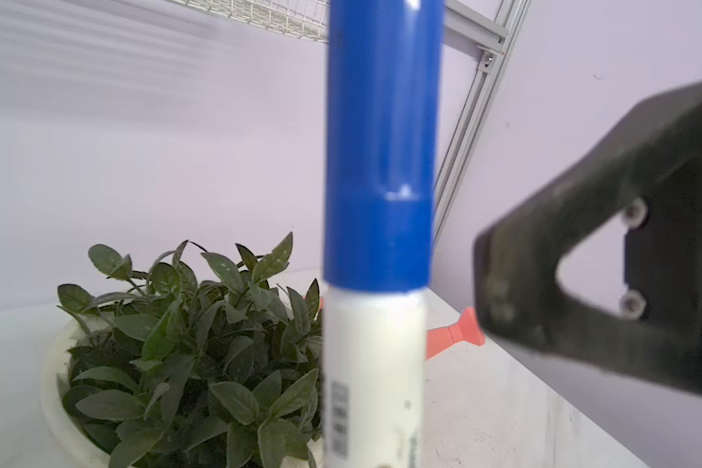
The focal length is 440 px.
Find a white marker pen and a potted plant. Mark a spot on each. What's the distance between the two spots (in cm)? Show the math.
White marker pen: at (385, 37), depth ≈ 4.6 cm
Potted plant: at (183, 363), depth ≈ 19.5 cm
Difference in the image plane ≈ 10.1 cm
Depth difference = 19.5 - 4.6 = 14.9 cm
Straight-line distance = sqrt(difference in the image plane^2 + depth difference^2) = sqrt(10.1^2 + 14.9^2) = 18.0 cm
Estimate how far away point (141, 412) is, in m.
0.179
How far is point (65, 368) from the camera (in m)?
0.222
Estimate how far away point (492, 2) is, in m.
0.642
